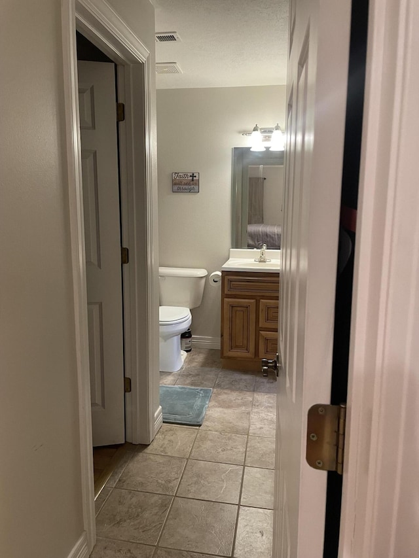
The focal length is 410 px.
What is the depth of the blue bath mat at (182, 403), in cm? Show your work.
Edges: (159, 395), (211, 395)
Real size ≈ 36.3 cm
Apparent size = 211 - 159 = 52 px
Distance = focal length · real size / apparent size = 410 · 36.3 / 52 = 286.2 cm
